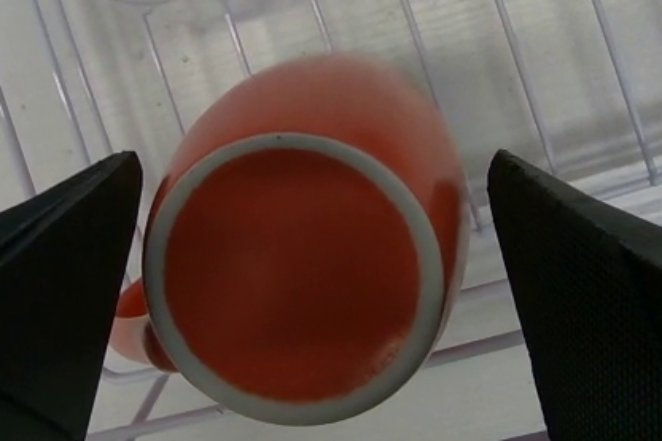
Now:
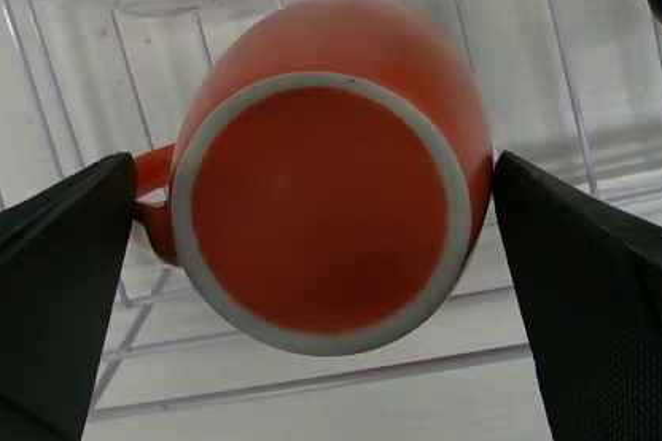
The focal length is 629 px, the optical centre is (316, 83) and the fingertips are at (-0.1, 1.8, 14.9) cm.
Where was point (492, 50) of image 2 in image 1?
[525, 22]
